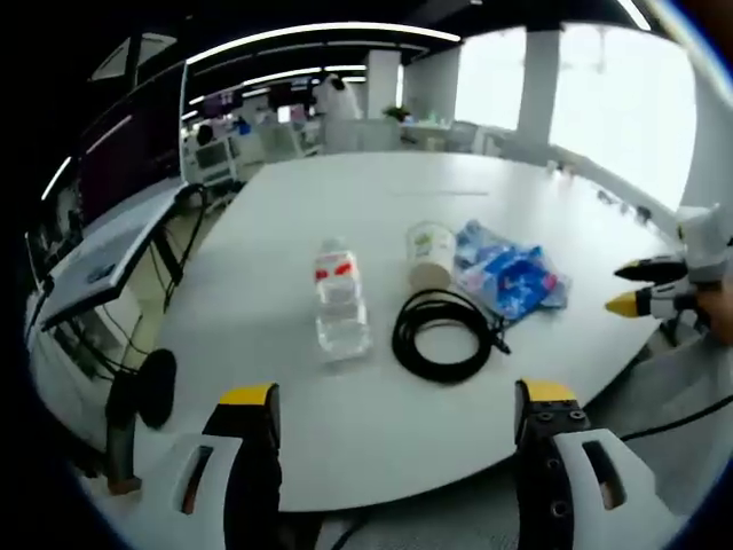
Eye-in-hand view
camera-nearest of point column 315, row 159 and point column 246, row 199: Point column 246, row 199
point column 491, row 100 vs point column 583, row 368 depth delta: 237.9 centimetres
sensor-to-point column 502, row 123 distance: 261.6 centimetres
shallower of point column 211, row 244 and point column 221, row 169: Point column 211, row 244
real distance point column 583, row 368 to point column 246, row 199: 82.3 centimetres
